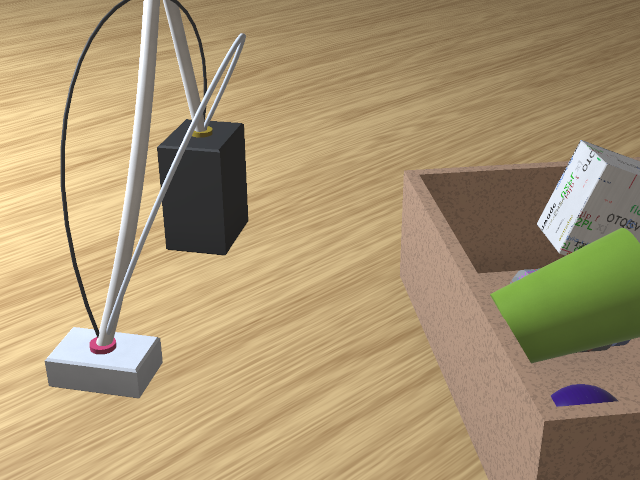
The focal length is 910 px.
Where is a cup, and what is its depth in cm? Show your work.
Position in the image: (577, 300)
Edge pixels: (560, 259), (603, 345)
Span in the image = sqrt((603 - 560)^2 + (345 - 259)^2) = 96 px
Actual span: about 6.9 cm
Distance from the camera = focal length * actual span / span in the image = 910 * 6.9 / 96 = 65.4 cm
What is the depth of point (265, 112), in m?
1.43
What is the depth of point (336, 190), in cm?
116.0
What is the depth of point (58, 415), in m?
0.75
